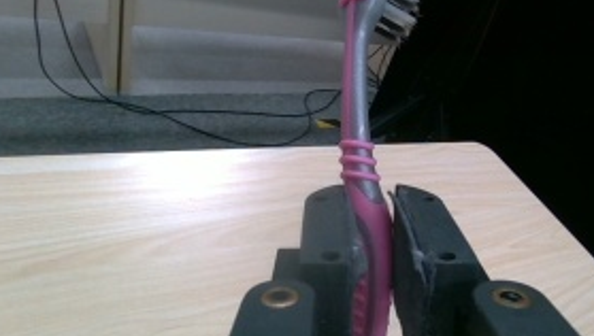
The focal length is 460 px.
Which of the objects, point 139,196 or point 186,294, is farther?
point 139,196

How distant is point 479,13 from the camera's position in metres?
1.279

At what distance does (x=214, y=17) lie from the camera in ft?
4.943

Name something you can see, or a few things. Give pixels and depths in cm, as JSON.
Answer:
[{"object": "toothbrush", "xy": [362, 154], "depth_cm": 9.9}]

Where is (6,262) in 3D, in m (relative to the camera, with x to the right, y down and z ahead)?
(-0.186, 0.061, 0.302)

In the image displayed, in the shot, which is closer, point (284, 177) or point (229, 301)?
point (229, 301)

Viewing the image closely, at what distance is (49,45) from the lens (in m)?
1.313

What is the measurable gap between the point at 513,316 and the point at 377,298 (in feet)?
0.114

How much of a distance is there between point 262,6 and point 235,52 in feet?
0.626

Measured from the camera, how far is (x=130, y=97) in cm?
155.7

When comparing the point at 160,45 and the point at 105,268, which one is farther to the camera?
the point at 160,45

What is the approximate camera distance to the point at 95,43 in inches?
54.62

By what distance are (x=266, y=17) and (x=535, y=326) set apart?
1.631 m

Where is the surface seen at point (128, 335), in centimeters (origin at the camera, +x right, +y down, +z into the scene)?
(-10.5, 10.5, 28.8)

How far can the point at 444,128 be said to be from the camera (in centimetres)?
143.9

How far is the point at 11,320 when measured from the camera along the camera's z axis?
0.906 ft

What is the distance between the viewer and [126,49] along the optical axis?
143.6cm

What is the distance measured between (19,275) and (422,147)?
0.434m
